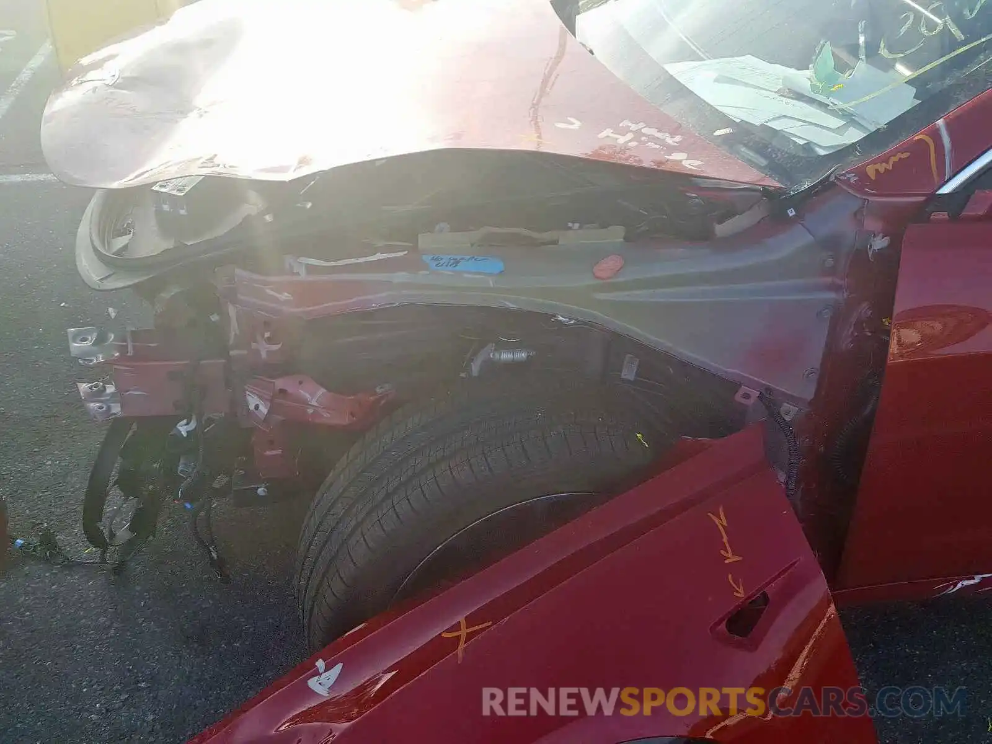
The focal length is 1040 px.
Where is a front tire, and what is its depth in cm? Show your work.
Pixel: (460, 490)
Edge pixels: (297, 576), (630, 404)
Apparent size = sqrt((630 - 297)^2 + (576 - 404)^2) = 375 px
Actual size: about 58.0 cm
Depth = focal length * actual size / apparent size = 1040 * 58.0 / 375 = 160.9 cm
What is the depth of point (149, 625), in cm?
198.5
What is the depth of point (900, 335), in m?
1.447
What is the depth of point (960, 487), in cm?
156.5
